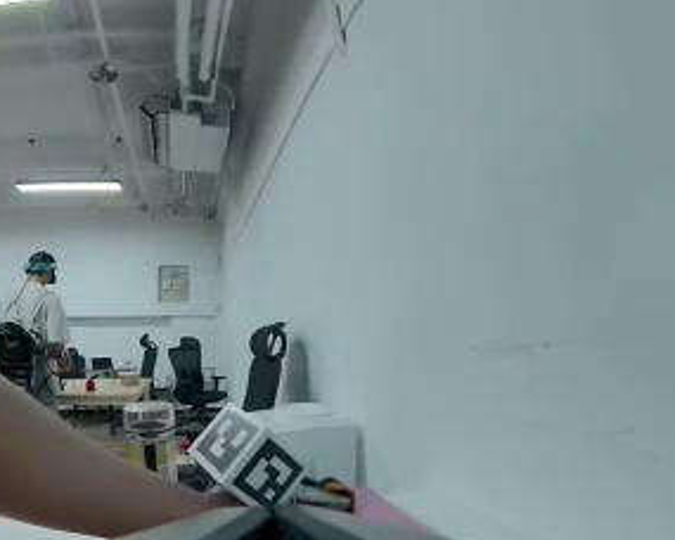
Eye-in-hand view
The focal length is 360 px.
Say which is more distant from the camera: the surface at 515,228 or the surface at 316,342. the surface at 316,342
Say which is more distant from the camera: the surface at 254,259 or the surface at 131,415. the surface at 254,259
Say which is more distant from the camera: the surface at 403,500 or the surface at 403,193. the surface at 403,193
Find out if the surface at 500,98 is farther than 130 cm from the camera no
